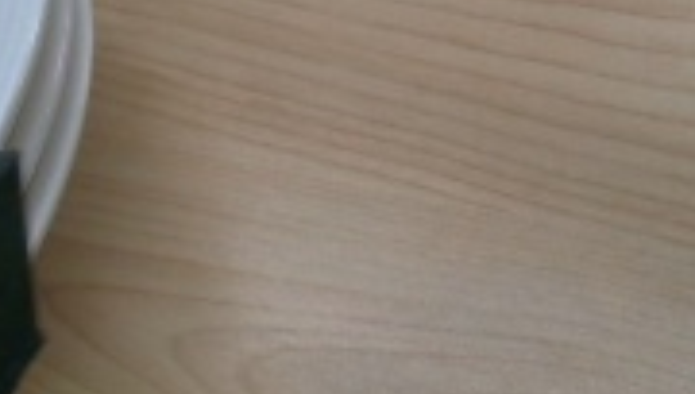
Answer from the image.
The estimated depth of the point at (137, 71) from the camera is 198mm.
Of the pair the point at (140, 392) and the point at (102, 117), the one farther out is the point at (102, 117).
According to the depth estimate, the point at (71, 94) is 145mm from the camera.
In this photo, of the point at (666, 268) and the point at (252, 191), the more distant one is the point at (252, 191).
